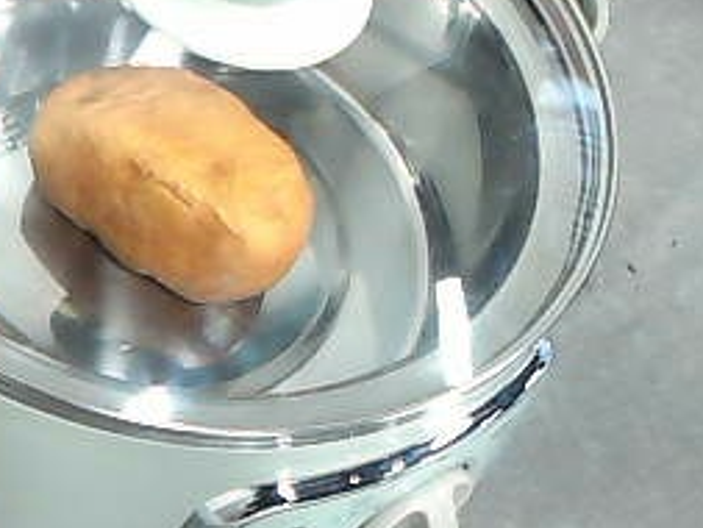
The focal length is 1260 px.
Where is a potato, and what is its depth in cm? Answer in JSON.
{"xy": [154, 159], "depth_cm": 36.9}
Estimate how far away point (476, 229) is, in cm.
42.2
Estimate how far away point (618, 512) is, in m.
0.462
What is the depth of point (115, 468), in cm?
28.7
